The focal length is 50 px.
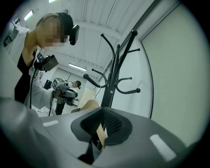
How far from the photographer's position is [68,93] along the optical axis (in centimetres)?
22.3

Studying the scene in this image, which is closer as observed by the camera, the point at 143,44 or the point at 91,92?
the point at 143,44

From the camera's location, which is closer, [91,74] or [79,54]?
[79,54]

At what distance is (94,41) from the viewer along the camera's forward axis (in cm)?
135.5

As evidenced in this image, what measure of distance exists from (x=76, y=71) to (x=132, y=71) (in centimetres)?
475.8

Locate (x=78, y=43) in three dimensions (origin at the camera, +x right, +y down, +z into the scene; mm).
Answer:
(-1025, -1577, 1515)

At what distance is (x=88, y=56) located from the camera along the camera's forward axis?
2134mm

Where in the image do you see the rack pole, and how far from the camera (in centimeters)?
(113, 75), 24.5 centimeters

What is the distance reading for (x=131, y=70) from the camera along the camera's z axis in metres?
0.605

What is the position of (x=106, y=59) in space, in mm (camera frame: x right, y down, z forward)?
(57, -1044, 2083)

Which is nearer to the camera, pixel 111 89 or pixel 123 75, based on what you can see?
pixel 111 89

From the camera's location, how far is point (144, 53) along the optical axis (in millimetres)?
565

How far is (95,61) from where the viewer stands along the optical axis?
2394mm

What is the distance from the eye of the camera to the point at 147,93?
14.83 inches

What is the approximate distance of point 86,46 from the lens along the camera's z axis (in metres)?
1.596

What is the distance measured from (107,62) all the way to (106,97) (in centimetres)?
195.1

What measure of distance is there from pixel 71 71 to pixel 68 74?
1.254ft

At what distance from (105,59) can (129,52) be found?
194.8 cm
